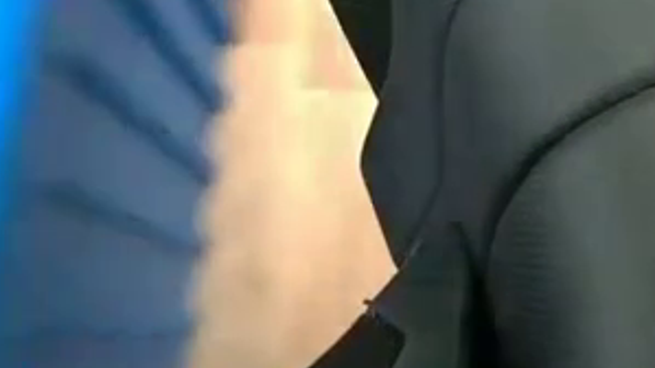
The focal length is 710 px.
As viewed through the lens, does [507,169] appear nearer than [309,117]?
Yes

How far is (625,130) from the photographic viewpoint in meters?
0.074

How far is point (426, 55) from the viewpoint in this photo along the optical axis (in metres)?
0.110

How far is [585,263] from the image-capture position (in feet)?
0.234

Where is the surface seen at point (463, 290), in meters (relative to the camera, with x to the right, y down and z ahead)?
(0.016, 0.012, 0.081)

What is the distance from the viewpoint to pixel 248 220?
0.308 metres

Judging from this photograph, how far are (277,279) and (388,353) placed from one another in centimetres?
23.7

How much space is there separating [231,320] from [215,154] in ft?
0.231

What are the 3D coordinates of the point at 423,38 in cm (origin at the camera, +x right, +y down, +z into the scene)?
(1.5, -2.3, 11.0)

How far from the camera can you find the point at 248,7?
32.8 centimetres

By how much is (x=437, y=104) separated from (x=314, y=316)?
0.662ft

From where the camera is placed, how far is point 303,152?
1.024 ft

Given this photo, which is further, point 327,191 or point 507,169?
point 327,191

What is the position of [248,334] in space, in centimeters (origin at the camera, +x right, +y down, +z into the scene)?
(-3.1, 6.0, 29.8)

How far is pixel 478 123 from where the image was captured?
0.304ft

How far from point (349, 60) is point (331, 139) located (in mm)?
38

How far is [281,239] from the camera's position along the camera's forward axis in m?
0.305

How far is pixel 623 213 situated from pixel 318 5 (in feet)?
0.895

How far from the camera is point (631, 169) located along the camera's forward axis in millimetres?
71
